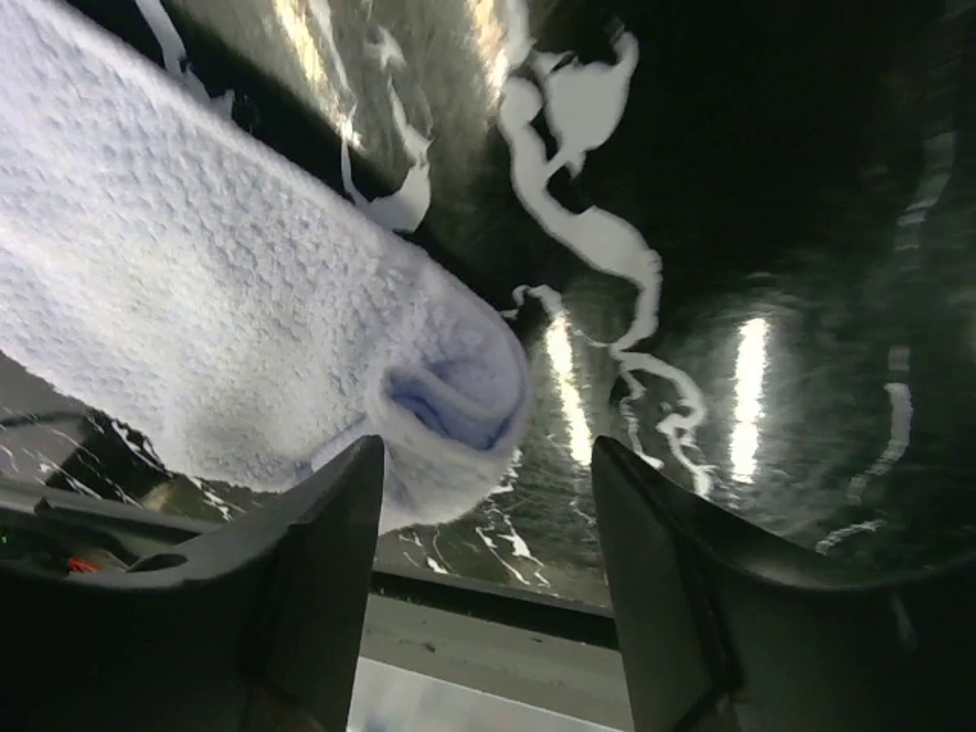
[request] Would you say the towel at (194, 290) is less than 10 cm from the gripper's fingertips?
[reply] Yes
